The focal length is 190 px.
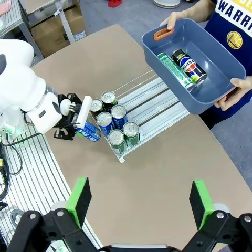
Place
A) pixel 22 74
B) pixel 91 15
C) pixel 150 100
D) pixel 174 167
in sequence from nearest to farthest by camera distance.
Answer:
1. pixel 22 74
2. pixel 174 167
3. pixel 150 100
4. pixel 91 15

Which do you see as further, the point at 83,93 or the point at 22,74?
the point at 83,93

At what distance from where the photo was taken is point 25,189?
814 mm

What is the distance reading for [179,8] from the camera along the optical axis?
223.6 centimetres

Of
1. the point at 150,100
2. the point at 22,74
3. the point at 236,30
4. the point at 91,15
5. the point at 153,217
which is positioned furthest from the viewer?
the point at 91,15

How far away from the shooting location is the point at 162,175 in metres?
0.672

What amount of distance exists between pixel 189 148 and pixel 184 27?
0.449 metres

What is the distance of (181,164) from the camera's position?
0.680m

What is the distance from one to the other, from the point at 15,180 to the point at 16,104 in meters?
0.656

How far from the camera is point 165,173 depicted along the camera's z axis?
67.4 centimetres

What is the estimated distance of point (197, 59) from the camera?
21.93 inches

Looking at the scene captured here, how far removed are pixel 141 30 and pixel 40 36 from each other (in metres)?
1.173

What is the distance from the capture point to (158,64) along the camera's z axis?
51.7cm

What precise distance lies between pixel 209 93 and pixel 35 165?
0.828 m

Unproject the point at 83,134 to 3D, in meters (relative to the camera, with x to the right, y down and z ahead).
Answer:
(-0.137, 0.026, 0.603)

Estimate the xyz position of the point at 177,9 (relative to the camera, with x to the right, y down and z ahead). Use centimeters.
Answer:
(68.9, -163.0, 222.3)

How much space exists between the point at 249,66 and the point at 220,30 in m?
0.162

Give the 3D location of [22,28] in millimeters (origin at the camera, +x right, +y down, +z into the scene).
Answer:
(-1013, -939, 1477)

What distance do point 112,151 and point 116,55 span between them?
0.477m

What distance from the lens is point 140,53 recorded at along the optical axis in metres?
0.885

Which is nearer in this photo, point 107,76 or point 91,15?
point 107,76

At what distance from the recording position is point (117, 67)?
33.88 inches

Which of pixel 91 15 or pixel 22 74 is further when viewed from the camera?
pixel 91 15
